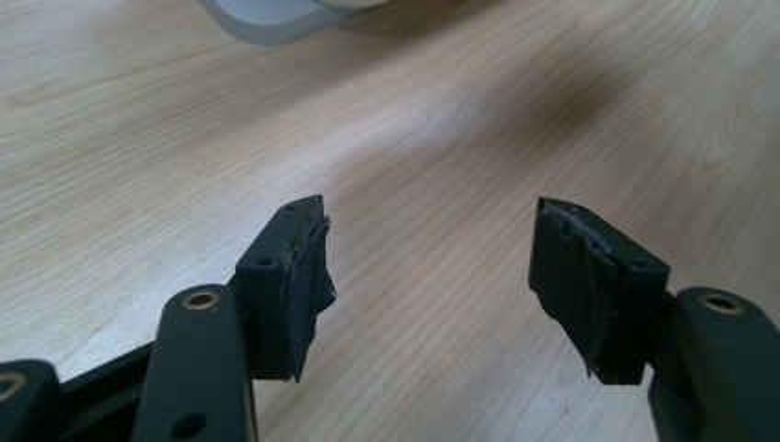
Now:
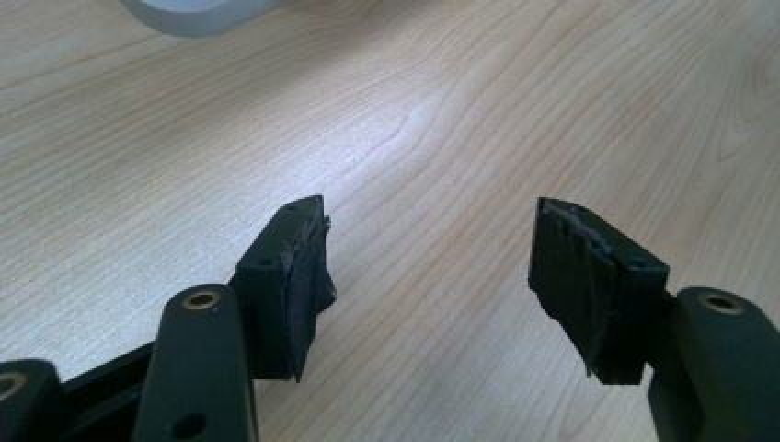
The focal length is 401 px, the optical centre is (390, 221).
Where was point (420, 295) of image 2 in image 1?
[440, 255]
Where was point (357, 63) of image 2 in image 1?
[393, 71]
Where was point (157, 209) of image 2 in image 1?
[234, 170]
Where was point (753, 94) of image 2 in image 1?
[736, 117]
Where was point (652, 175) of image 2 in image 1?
[642, 177]
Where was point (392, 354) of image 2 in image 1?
[416, 299]
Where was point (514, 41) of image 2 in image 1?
[523, 61]
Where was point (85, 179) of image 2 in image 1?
[182, 144]
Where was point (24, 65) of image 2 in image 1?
[142, 59]
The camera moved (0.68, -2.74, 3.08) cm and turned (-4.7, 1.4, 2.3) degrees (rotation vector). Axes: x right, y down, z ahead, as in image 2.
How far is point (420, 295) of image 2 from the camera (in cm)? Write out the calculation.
In image 1: (440, 255)
Lens distortion: small
With the camera's turn undone = (440, 255) rotated by (4.7, -1.4, -2.3) degrees = (431, 220)
Disparity in y = 220 - 295 = -75 px
Pixels from centre = 220 - 221 = -1 px
Depth = (focal length · move down - pixels from centre · move ahead) / disparity = (401 · (-2.74) - (-1) · 3.08) / (-75) = (-1098.74 - (-3.08)) / (-75) = -1095.66 / (-75) = 14.6 cm
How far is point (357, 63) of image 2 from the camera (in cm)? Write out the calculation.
In image 1: (393, 71)
Lens distortion: small
With the camera's turn undone = (393, 71) rotated by (4.7, -1.4, -2.3) degrees = (376, 32)
Disparity in y = 32 - 63 = -31 px
Pixels from centre = 32 - 221 = -189 px
Depth = (focal length · move down - pixels from centre · move ahead) / disparity = (401 · (-2.74) - (-189) · 3.08) / (-31) = (-1098.74 - (-582.12)) / (-31) = -516.62 / (-31) = 16.7 cm
